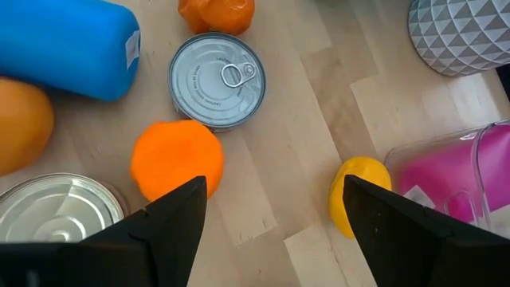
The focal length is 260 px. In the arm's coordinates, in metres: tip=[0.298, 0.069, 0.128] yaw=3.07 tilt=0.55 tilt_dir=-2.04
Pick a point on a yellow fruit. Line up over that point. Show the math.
Yellow fruit: pixel (25, 106)
Where the gripper would land: (229, 181)
Offset right in the picture ≈ -0.145 m
Offset up in the picture ≈ 0.050 m
Picture right, in the arm's axes = (cos(yaw), sin(yaw)) = (cos(3.07), sin(3.07)) = (-0.997, 0.072)
Picture up, in the arm's axes = (-sin(yaw), cos(yaw)) = (-0.072, -0.997)
Move = offset right × picture right + offset up × picture up = -0.145 × (-0.997, 0.072) + 0.050 × (-0.072, -0.997) = (0.141, -0.060) m
Goal = tip + move = (0.298, 0.069) + (0.141, -0.060) = (0.439, 0.009) m
Length of the move = √(0.141² + (-0.060)²) = 0.153 m
Lined up already (within 0.02 m)? 0.153 ≥ 0.02, so no
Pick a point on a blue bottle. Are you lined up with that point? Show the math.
Blue bottle: pixel (69, 39)
Where the gripper would land: (229, 181)
Offset right in the picture ≈ -0.116 m
Offset up in the picture ≈ 0.092 m
Picture right, in the arm's axes = (cos(yaw), sin(yaw)) = (cos(3.07), sin(3.07)) = (-0.997, 0.072)
Picture up, in the arm's axes = (-sin(yaw), cos(yaw)) = (-0.072, -0.997)
Move = offset right × picture right + offset up × picture up = -0.116 × (-0.997, 0.072) + 0.092 × (-0.072, -0.997) = (0.109, -0.100) m
Goal = tip + move = (0.298, 0.069) + (0.109, -0.100) = (0.407, -0.031) m
Length of the move = √(0.109² + (-0.100)²) = 0.148 m
Lined up (within 0.02 m)? 0.148 ≥ 0.02, so no
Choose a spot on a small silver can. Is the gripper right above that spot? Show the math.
Small silver can: pixel (217, 75)
Where the gripper would land: (229, 181)
Offset right in the picture ≈ -0.017 m
Offset up in the picture ≈ 0.093 m
Picture right, in the arm's axes = (cos(yaw), sin(yaw)) = (cos(3.07), sin(3.07)) = (-0.997, 0.072)
Picture up, in the arm's axes = (-sin(yaw), cos(yaw)) = (-0.072, -0.997)
Move = offset right × picture right + offset up × picture up = -0.017 × (-0.997, 0.072) + 0.093 × (-0.072, -0.997) = (0.010, -0.094) m
Goal = tip + move = (0.298, 0.069) + (0.010, -0.094) = (0.308, -0.025) m
Length of the move = √(0.010² + (-0.094)²) = 0.095 m
Lined up (within 0.02 m)? 0.095 ≥ 0.02, so no
